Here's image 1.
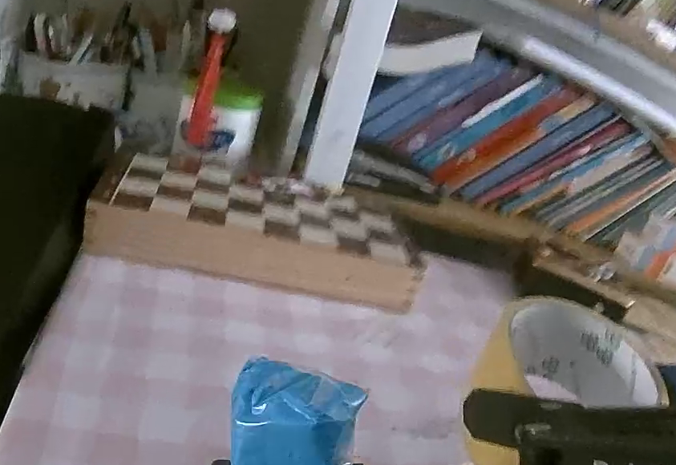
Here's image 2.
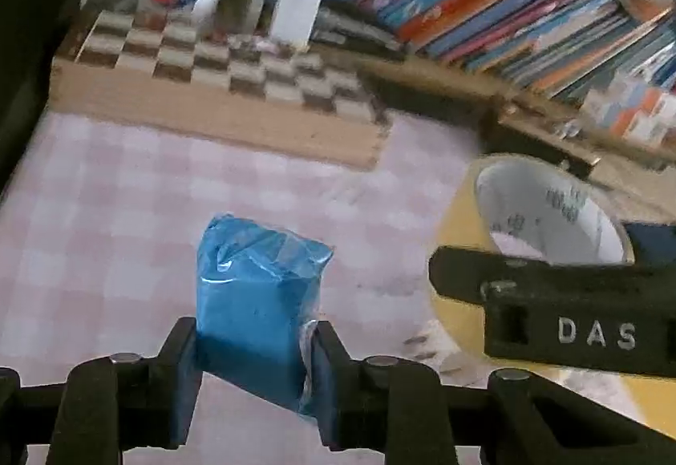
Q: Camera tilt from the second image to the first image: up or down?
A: up
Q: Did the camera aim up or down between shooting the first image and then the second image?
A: down
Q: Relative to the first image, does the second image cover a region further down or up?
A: down
